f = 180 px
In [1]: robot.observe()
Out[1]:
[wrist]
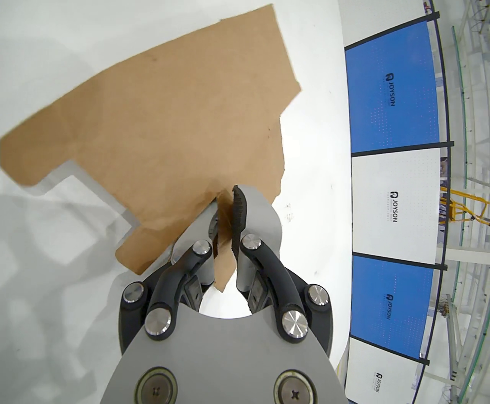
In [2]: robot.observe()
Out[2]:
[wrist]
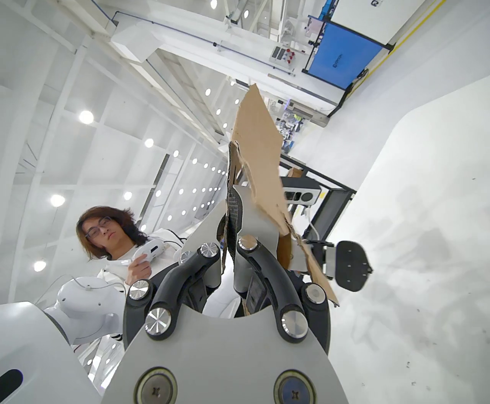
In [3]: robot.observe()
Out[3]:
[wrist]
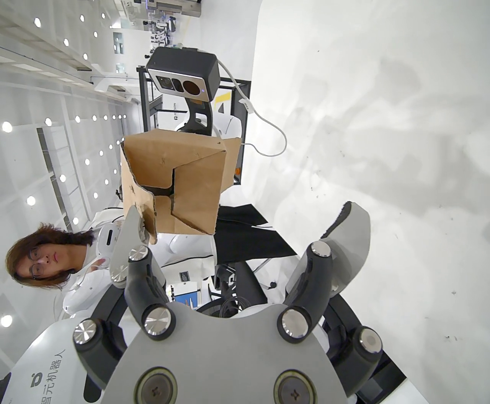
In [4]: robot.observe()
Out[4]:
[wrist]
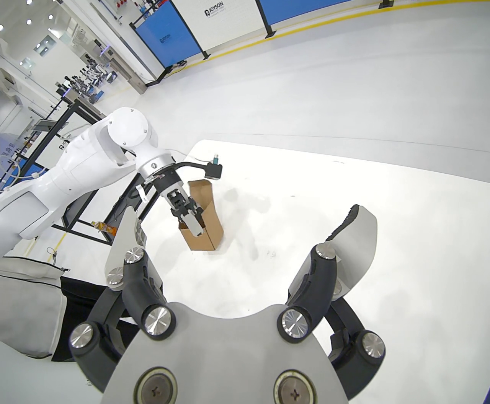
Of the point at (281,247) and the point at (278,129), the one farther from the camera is the point at (278,129).
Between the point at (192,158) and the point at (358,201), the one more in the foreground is the point at (358,201).
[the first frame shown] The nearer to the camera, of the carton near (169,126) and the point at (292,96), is the carton near (169,126).
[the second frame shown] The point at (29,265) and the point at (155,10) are 485.5 centimetres apart.
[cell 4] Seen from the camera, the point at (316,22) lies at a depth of 216.6 centimetres.
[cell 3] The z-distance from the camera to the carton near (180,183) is 14.8 centimetres.
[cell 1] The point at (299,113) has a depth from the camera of 25.0 centimetres.
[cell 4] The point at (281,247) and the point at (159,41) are 461.8 centimetres apart.
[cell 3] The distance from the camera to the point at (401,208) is 22.0 centimetres.
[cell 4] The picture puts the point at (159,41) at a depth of 344.0 centimetres.
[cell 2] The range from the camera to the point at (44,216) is 291.1 centimetres.
